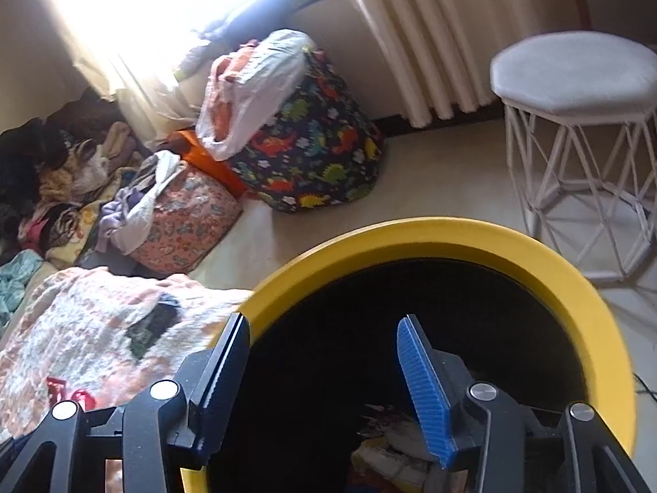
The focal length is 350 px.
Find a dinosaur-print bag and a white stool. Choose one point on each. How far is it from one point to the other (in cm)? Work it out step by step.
Dinosaur-print bag: pixel (318, 152), depth ≈ 109.0 cm
White stool: pixel (572, 80), depth ≈ 39.9 cm
Offset in the image plane ≈ 39.9 cm
Depth offset = 109.0 − 39.9 = 69.1 cm
Total distance = √(offset in the image plane² + depth offset²) = √(39.9² + 69.1²) = 79.8 cm
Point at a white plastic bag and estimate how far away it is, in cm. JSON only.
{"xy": [273, 72], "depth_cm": 94.6}
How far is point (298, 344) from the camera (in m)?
0.27
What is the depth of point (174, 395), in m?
0.07
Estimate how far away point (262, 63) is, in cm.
95.6
